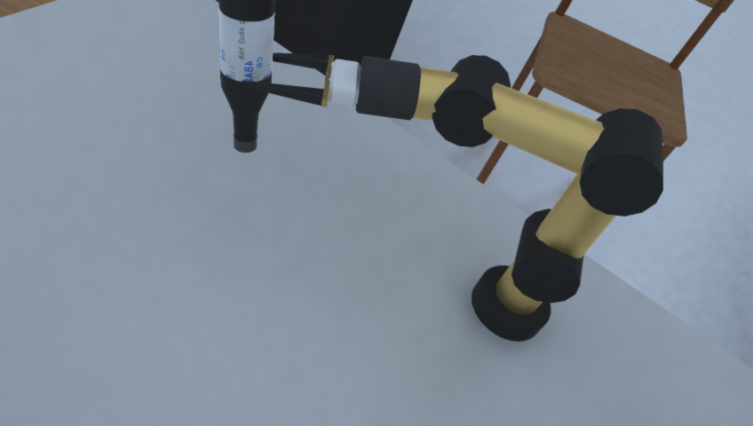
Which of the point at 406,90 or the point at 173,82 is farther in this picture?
the point at 173,82

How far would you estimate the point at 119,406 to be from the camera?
0.631m

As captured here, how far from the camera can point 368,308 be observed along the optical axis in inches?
31.54

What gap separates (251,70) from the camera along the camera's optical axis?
720 millimetres

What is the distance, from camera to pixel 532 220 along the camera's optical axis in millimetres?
793

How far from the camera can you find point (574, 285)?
744 mm

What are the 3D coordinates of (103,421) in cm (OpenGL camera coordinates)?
(-26.5, -20.2, -61.7)

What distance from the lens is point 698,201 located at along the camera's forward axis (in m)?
2.330

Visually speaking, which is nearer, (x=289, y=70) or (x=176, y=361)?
(x=176, y=361)

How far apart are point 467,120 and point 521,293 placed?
0.230m

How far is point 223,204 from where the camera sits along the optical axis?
84.0 cm

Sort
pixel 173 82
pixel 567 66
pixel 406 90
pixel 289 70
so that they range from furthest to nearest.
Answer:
pixel 567 66 → pixel 289 70 → pixel 173 82 → pixel 406 90

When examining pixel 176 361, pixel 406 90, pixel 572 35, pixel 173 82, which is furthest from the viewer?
pixel 572 35

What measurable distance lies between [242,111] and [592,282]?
1.876 ft

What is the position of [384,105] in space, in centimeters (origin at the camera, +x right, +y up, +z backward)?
(0.9, 12.6, -74.1)

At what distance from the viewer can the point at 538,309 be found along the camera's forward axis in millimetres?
841

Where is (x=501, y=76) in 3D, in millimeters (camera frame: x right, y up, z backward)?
(150, 164, -765)

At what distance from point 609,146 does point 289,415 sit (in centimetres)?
43.2

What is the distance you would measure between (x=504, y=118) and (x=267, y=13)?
11.22 inches

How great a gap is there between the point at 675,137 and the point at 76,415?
1526 millimetres

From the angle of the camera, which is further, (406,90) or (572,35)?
(572,35)

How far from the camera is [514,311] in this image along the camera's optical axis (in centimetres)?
82.3

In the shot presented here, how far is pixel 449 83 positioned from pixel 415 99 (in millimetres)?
46
